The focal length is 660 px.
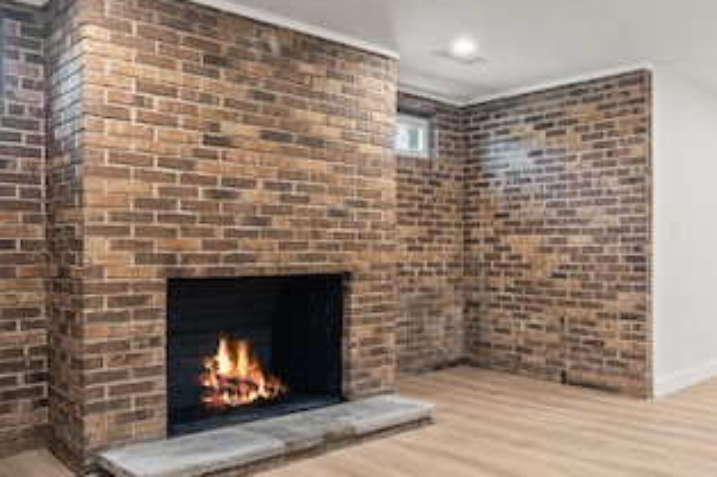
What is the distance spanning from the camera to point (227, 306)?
4.59 m

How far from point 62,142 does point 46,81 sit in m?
0.47

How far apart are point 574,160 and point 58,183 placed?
3.58 m

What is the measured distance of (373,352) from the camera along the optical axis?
4549 millimetres

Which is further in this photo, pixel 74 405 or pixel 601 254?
pixel 601 254

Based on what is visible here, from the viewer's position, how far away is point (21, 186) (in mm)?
3910

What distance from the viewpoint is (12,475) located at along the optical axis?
353 centimetres

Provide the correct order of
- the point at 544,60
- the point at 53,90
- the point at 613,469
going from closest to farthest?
the point at 613,469 → the point at 53,90 → the point at 544,60

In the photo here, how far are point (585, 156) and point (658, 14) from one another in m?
1.53

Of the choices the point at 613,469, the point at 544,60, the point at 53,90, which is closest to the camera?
the point at 613,469

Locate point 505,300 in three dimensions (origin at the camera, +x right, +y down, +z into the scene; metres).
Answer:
(1.34, 0.55, 5.67)

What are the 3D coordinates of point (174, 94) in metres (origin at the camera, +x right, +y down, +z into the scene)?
(-0.93, -0.76, 3.74)

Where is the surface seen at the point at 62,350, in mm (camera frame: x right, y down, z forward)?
(-1484, 586, 3730)

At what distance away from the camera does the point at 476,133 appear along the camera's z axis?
597 centimetres

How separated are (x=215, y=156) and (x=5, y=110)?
108cm

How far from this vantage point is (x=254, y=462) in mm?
3427

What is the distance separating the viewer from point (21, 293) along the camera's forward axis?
12.7 ft

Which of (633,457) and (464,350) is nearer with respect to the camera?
(633,457)

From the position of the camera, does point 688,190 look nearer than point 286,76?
No

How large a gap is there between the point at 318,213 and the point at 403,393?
163cm

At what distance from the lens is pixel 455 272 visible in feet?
19.7

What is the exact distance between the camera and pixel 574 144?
203 inches

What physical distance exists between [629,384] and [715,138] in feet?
7.93
